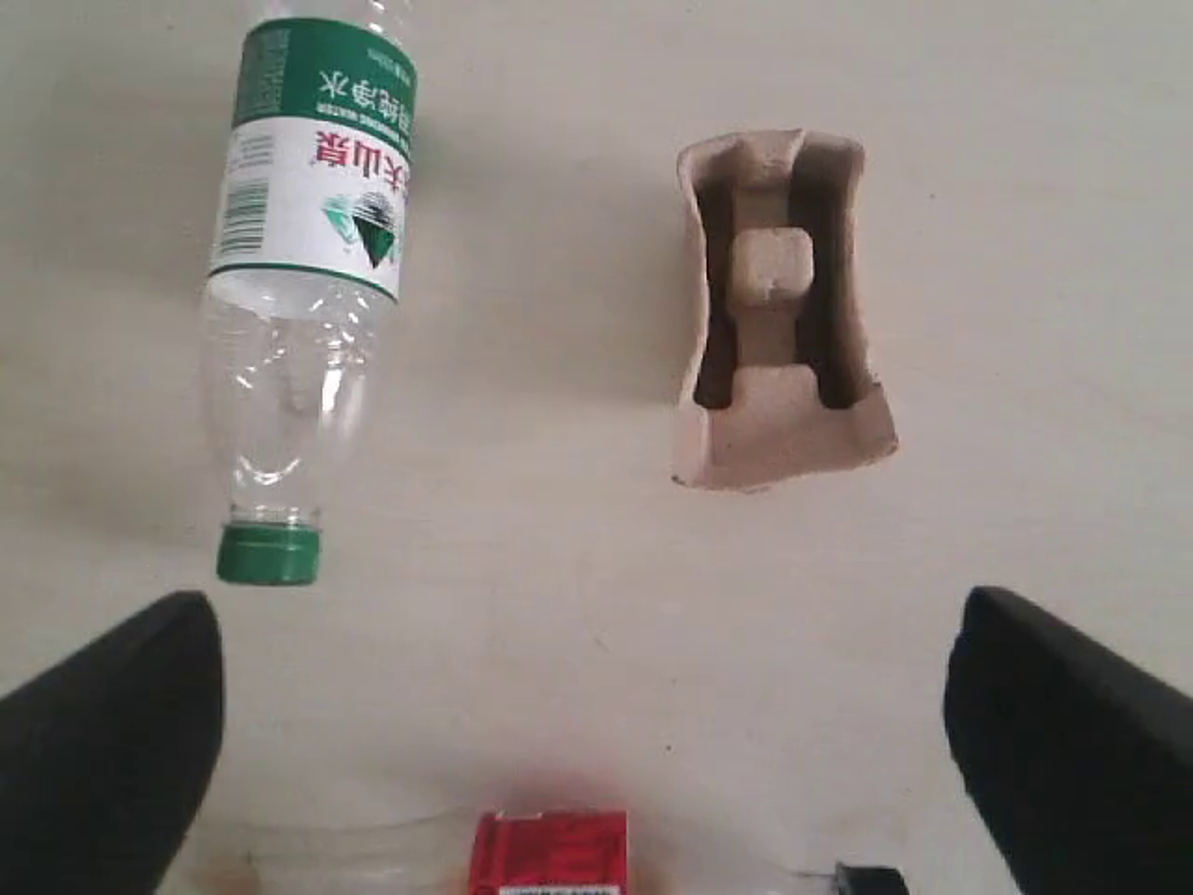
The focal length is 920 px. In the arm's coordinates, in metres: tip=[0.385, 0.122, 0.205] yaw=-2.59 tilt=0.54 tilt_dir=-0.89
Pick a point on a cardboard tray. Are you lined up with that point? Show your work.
Cardboard tray: at (774, 317)
Where the gripper would land: (623, 604)
Offset right in the image: about 0.050 m
Offset up in the image: about 0.096 m
Image right, in the arm's axes = (cos(yaw), sin(yaw)) = (cos(-2.59), sin(-2.59)) = (-0.852, -0.524)
Image up, in the arm's axes = (-sin(yaw), cos(yaw)) = (0.524, -0.852)
Move = offset right * image right + offset up * image up = 0.050 * (-0.852, -0.524) + 0.096 * (0.524, -0.852) = (0.008, -0.108) m
New position = tip + move = (0.385, 0.122) + (0.008, -0.108) = (0.393, 0.014) m
Distance to move = sqrt(0.008^2 + (-0.108)^2) = 0.108 m
Lined up (within 0.02 m)? 0.108 >= 0.02, so no
